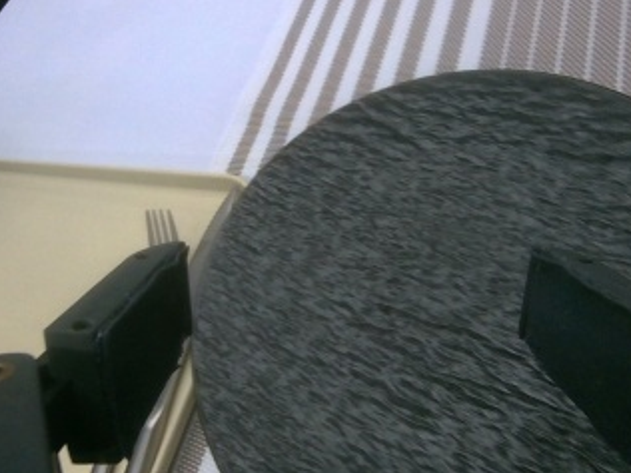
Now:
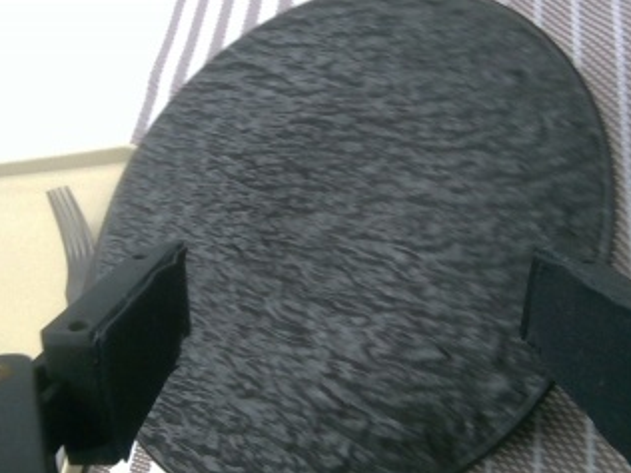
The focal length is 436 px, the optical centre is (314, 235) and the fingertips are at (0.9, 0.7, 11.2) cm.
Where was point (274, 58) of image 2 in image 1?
[405, 121]
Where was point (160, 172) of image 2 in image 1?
[270, 213]
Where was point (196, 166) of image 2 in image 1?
[309, 214]
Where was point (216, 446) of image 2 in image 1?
out of view
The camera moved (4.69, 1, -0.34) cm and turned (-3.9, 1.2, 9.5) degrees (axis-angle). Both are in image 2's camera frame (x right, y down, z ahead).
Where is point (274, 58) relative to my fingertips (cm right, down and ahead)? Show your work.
Match in image 1: (405, 121)
Lens distortion: small
Corrected for the turn = (405, 121) rotated by (3.9, -1.2, -9.5) degrees = (375, 76)
Disparity in x = 375 − 274 = 101 px
Pixels from centre = 375 − 314 = 61 px
Depth = (focal length × move right − pixels from centre × move ahead) ÷ disparity = (436 × 4.69 − 61 × (-0.34)) ÷ 101 = (2044.84 − (-20.74)) ÷ 101 = 2065.58 ÷ 101 = 20.5 cm
Right of the camera = (x − centre x) × depth ÷ focal length = (274 − 314) × 20.5 ÷ 436 = -1.9 cm
Down from the camera = (y − centre y) × depth ÷ focal length = (58 − 235) × 20.5 ÷ 436 = -8.3 cm
Offset = (right, down, depth) − fingertips = (-1.9, -8.3, 20.5) − (0.9, 0.7, 11.2) = (-2.8, -9.0, 9.3) cm
Between the fingers? no
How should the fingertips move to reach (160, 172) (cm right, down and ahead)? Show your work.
Match in image 1: (270, 213)
Lens distortion: small
Corrected for the turn = (270, 213) rotated by (3.9, -1.2, -9.5) degrees = (255, 192)
Disparity in x = 255 − 160 = 95 px
Pixels from centre = 255 − 314 = -59 px
Depth = (focal length × move right − pixels from centre × move ahead) ÷ disparity = (436 × 4.69 − (-59) × (-0.34)) ÷ 95 = (2044.84 − 20.06) ÷ 95 = 2024.78 ÷ 95 = 21.3 cm
Right of the camera = (x − centre x) × depth ÷ focal length = (160 − 314) × 21.3 ÷ 436 = -7.5 cm
Down from the camera = (y − centre y) × depth ÷ focal length = (172 − 235) × 21.3 ÷ 436 = -3.1 cm
Offset = (right, down, depth) − fingertips = (-7.5, -3.1, 21.3) − (0.9, 0.7, 11.2) = (-8.4, -3.8, 10.1) cm
Between the fingers? no
